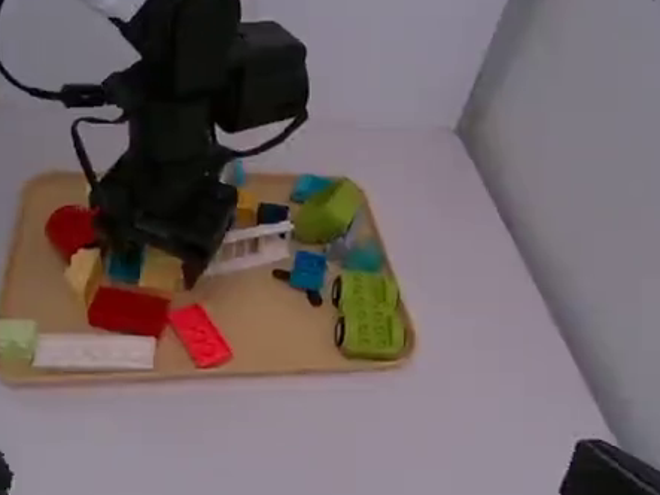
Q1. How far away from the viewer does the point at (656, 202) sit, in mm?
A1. 543 millimeters.

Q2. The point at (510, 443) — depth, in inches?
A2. 20.3 inches.

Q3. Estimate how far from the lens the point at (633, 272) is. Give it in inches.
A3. 22.3 inches.

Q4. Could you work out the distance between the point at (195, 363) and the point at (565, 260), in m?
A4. 0.416 meters.

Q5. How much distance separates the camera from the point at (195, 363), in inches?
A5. 19.4 inches.

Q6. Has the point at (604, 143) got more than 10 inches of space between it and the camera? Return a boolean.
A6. True

